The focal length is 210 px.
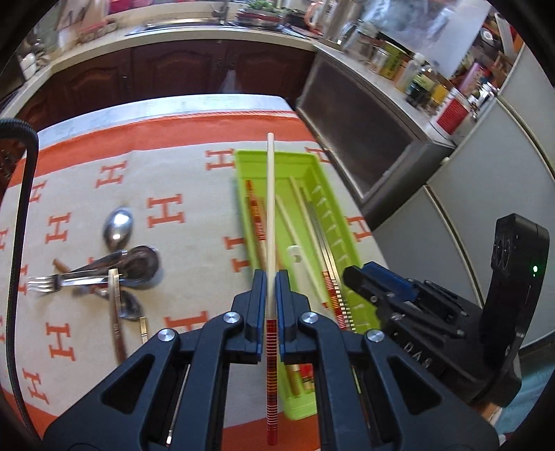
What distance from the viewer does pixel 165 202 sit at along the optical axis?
0.816 ft

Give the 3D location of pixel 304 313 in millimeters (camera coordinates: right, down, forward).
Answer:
(14, 41, 85)

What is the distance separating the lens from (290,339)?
0.233 ft

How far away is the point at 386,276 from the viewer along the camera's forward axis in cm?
16.0

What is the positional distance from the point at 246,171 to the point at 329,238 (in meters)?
0.143

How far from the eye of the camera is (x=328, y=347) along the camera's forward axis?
62mm

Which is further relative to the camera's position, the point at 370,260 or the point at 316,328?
the point at 370,260

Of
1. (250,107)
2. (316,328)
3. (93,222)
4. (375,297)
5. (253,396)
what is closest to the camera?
(316,328)

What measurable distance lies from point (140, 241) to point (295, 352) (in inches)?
8.64

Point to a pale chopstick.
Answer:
(270, 208)

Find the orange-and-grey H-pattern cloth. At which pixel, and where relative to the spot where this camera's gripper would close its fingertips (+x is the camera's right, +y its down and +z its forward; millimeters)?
(173, 173), offset (-138, -97, 144)

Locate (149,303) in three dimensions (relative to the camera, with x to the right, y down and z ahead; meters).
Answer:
(-0.126, 0.089, 0.182)

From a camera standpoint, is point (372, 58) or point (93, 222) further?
point (372, 58)

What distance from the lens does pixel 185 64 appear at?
608 mm

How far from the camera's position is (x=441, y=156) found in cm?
46.1

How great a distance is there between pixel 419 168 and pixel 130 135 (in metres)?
0.714

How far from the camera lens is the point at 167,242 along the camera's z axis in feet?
0.730

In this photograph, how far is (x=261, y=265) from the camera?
0.229 metres

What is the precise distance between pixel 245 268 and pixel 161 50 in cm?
80.6

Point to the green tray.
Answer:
(243, 163)
